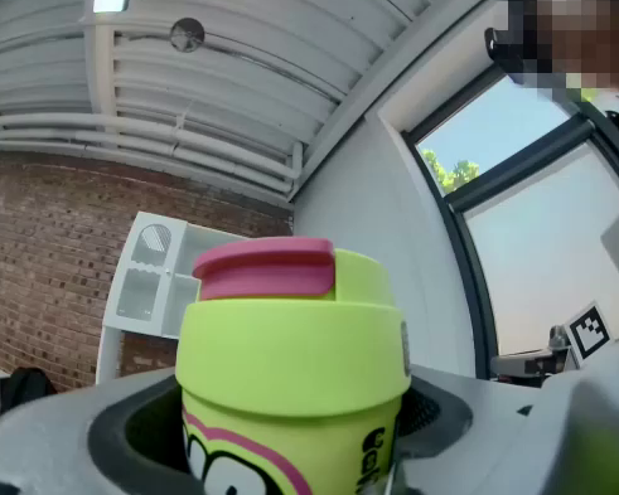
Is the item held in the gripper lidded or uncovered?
It is lidded.

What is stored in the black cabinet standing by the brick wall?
The cabinet by the brick wall is white, not black, and no contents can be clearly made out.

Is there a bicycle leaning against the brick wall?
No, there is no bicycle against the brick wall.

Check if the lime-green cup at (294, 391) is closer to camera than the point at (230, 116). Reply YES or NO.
YES

